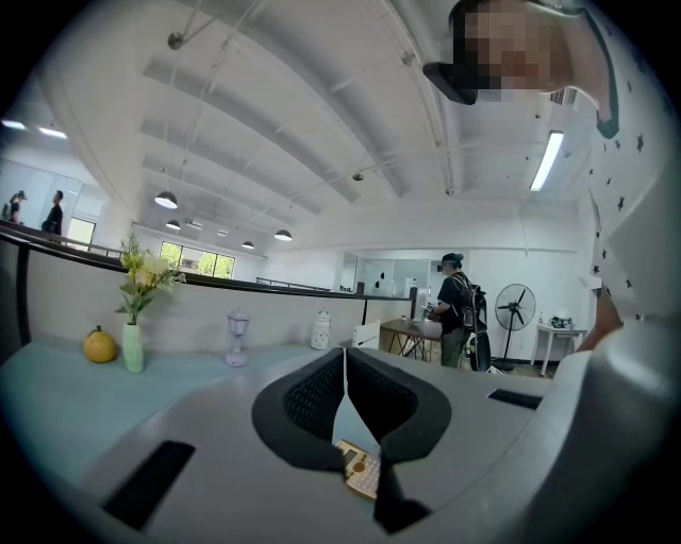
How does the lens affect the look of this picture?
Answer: It is a wide fisheye view, with curved lines and dark corners.
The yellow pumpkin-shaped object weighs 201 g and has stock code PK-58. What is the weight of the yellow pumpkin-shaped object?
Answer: 201 g
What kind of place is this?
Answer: It is a large indoor room with white walls, a high white ceiling and low partitions.
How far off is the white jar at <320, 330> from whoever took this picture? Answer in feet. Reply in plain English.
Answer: It's 2.3 feet away.
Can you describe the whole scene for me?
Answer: A black two-jaw gripper reaches toward a table with a few decorative objects along a low partition, including a vase of flowers. Behind it is a large white room where a person wearing a backpack stands near a table and a big fan. Another person, with a blurred face, leans in at the upper right.
